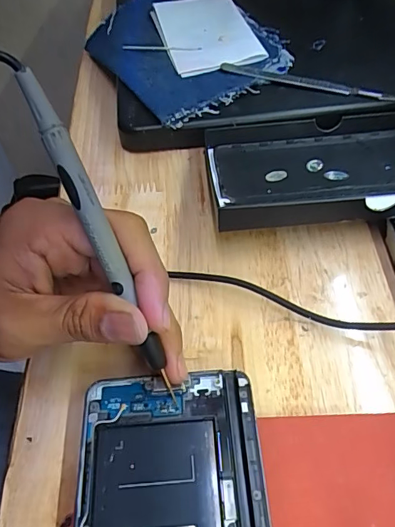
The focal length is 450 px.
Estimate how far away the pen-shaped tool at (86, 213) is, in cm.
18.1
